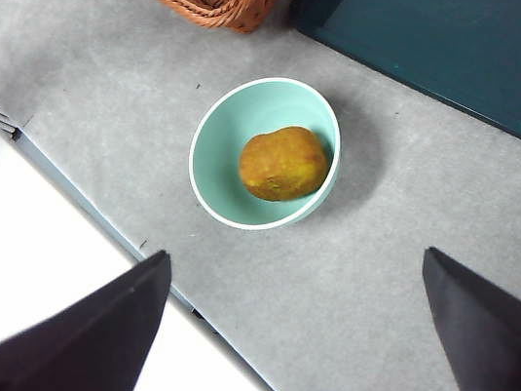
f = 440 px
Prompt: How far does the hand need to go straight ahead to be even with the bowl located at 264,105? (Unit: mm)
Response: approximately 247 mm

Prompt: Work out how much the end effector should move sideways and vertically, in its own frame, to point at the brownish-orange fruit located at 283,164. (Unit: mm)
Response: left 10 mm, then down 48 mm

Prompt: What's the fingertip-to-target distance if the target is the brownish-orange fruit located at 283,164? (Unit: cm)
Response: approximately 19.9 cm

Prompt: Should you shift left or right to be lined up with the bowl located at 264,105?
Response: left

